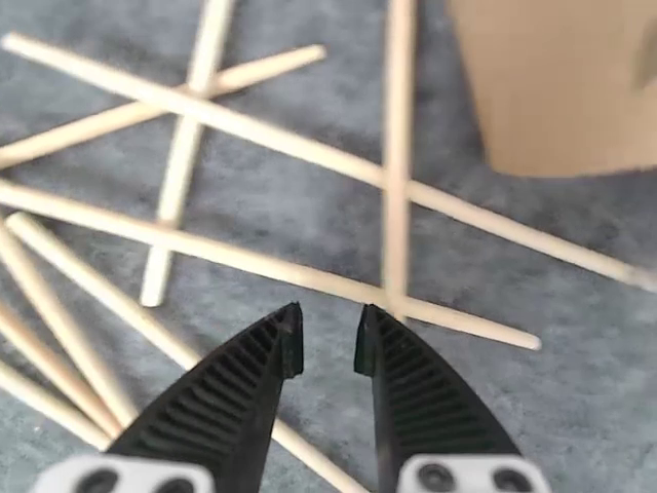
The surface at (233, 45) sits 13.0 cm from the camera.
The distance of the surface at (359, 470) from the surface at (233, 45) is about 13.8 cm.
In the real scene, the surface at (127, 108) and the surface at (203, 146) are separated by 2.2 cm, point to point.
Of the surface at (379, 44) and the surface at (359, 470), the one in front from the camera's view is the surface at (379, 44).
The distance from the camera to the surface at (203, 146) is 13.5 cm.
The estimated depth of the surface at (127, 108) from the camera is 12.9 cm.
